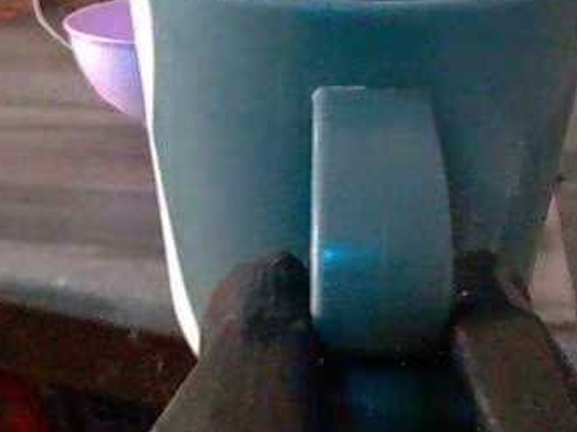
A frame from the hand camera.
is the camera less than 11 cm away from the mug near (345, 132)
(yes/no)
Answer: Yes.
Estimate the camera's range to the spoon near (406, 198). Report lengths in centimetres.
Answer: This photo doesn't show any spoon.
